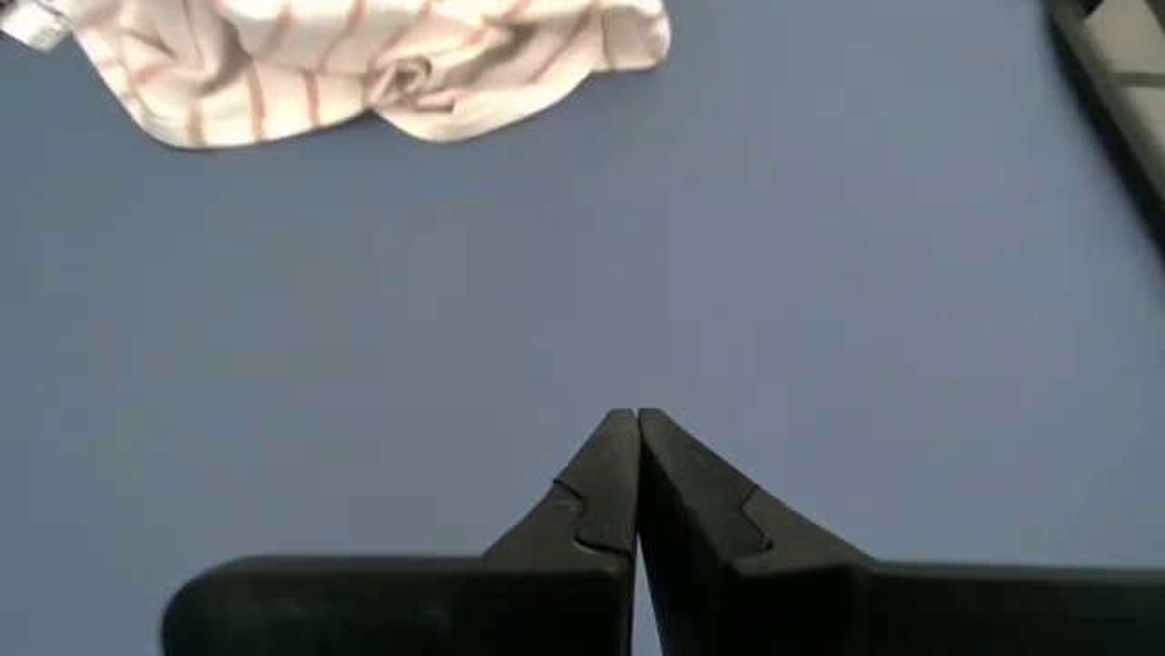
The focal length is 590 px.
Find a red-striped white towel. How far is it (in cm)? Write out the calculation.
Pixel: (228, 71)
Edges: (101, 73), (588, 73)
Size in pixels = 588 - 101 = 487 px
Physical size ≈ 29.1 cm
Depth = focal length × physical size / size in pixels = 590 × 29.1 / 487 = 35.3 cm
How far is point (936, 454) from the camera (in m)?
0.284
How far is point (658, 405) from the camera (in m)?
0.285
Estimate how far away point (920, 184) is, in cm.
36.3
